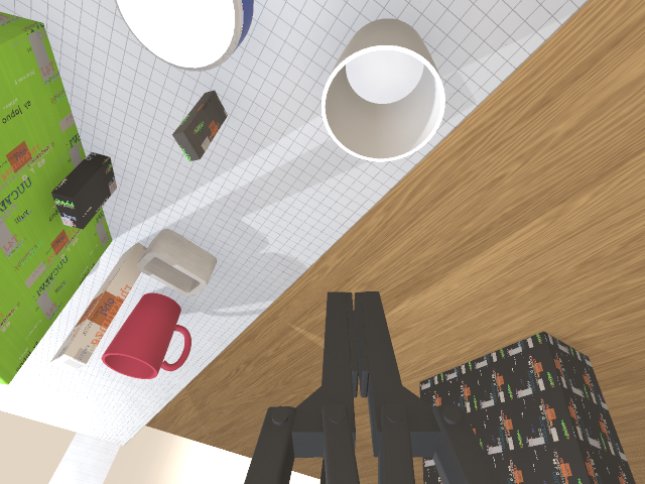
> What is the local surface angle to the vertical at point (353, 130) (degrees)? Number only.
5
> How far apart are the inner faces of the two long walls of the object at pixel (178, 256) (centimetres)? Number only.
3
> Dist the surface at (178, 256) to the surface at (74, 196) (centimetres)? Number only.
13
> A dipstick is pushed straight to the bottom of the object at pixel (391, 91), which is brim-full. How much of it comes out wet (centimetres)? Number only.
7
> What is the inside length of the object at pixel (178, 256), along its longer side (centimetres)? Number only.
6
